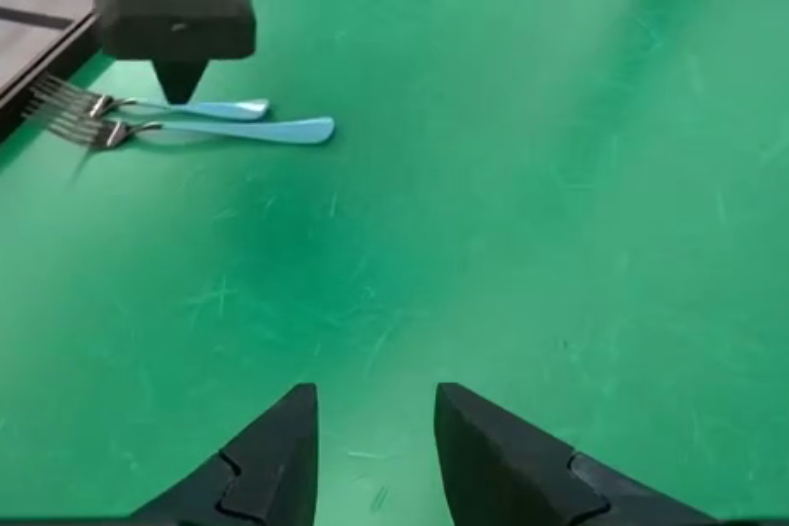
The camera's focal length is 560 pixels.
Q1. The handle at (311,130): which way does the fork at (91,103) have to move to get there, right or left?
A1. Right

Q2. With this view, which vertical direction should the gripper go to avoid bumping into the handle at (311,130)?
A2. Down

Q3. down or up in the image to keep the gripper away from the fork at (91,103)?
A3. Down

